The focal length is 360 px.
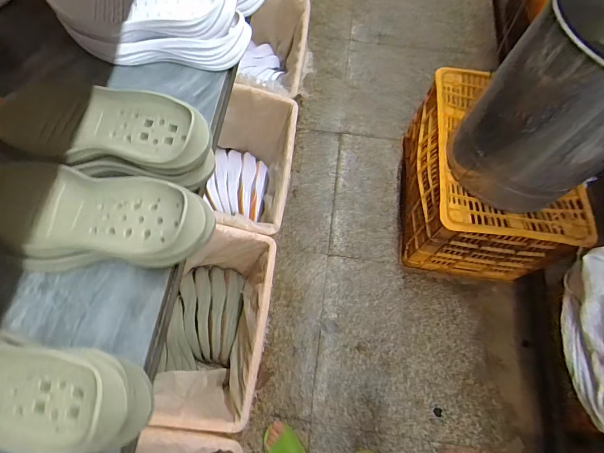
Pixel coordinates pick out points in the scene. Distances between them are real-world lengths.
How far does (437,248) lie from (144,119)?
1096 mm

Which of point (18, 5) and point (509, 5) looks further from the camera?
point (509, 5)

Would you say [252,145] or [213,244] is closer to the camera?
[213,244]

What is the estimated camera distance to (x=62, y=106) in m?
0.488

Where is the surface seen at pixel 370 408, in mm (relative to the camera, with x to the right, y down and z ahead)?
(244, 648, 1269)

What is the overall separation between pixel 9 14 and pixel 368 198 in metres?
1.318

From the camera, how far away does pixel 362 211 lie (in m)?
1.564

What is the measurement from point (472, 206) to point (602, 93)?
1.378 ft

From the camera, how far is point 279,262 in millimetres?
1434

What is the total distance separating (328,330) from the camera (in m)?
1.357

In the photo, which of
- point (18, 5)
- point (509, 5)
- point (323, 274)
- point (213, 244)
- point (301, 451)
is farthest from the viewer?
point (509, 5)

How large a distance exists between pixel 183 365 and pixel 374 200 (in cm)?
103.5

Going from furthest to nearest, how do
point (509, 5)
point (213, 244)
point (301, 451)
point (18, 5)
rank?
point (509, 5)
point (301, 451)
point (213, 244)
point (18, 5)

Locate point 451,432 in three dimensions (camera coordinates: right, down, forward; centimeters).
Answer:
(51.3, 70.8, 123.3)

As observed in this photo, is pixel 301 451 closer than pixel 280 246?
Yes

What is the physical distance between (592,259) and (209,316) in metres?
1.102

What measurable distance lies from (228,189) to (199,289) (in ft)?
1.246

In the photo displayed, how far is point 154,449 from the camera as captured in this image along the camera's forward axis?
2.393 ft

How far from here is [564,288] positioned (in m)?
1.108

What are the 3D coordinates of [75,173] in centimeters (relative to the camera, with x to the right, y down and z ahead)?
(-27.4, -6.3, 41.9)

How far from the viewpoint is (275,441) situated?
3.827ft

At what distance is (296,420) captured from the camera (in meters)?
1.233

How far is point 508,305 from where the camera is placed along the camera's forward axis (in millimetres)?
1416
